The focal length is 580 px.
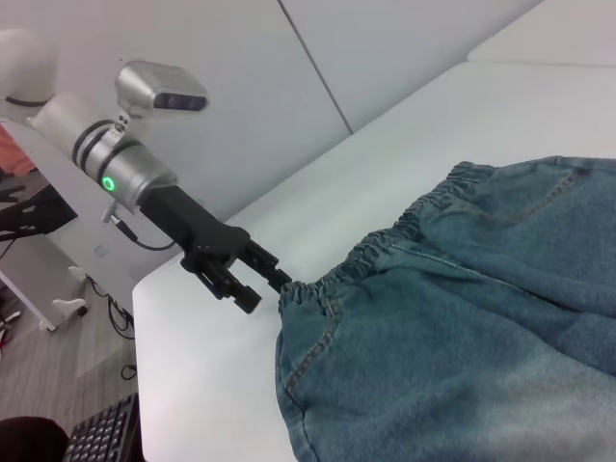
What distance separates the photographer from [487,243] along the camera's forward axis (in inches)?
17.85

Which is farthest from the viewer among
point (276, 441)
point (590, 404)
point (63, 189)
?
point (63, 189)

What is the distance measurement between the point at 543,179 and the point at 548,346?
0.585 feet

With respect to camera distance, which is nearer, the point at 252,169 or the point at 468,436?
the point at 468,436

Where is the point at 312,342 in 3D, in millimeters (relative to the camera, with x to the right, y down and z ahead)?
(4, 92, 482)

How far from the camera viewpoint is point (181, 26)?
75.5 centimetres

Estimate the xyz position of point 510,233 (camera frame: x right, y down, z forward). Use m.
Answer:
(0.156, 0.002, 0.450)

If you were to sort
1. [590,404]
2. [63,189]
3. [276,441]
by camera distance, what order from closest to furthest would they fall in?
1. [590,404]
2. [276,441]
3. [63,189]

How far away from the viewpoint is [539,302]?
0.383 m

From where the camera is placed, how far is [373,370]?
41.7 cm

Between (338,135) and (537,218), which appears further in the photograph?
(338,135)

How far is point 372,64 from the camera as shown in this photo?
85.5 cm

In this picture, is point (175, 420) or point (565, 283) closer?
point (565, 283)

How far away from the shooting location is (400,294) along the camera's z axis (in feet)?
1.532

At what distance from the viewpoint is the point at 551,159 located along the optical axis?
0.494m

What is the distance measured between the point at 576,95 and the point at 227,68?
1.430ft

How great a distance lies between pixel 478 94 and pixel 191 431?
531 mm

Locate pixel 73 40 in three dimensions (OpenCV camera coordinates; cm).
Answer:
(-28.6, -23.3, 72.3)

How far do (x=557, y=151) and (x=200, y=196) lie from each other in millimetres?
500

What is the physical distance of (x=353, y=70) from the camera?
85.1 cm

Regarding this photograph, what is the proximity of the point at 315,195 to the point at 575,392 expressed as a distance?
488 mm

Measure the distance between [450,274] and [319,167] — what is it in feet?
1.415

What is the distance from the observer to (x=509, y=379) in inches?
13.61
